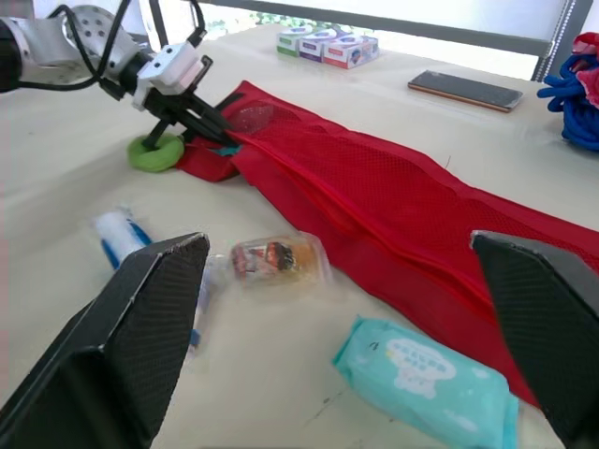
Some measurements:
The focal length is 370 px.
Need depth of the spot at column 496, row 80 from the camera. 0.571 m
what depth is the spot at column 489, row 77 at 0.581 m
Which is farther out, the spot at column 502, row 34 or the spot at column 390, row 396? the spot at column 502, row 34
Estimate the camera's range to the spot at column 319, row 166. 0.381 m
